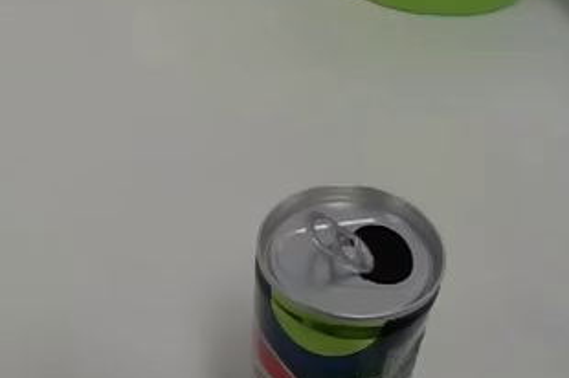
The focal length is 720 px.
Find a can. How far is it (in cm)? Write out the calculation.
Pixel: (342, 301)
Edges: (256, 341), (419, 344)
Apparent size = √((419 - 256)² + (344 - 341)²) = 163 px
True size ≈ 4.7 cm
Distance = focal length × true size / apparent size = 720 × 4.7 / 163 = 20.8 cm
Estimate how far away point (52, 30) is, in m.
0.484
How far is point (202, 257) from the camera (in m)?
0.337
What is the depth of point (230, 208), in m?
0.362
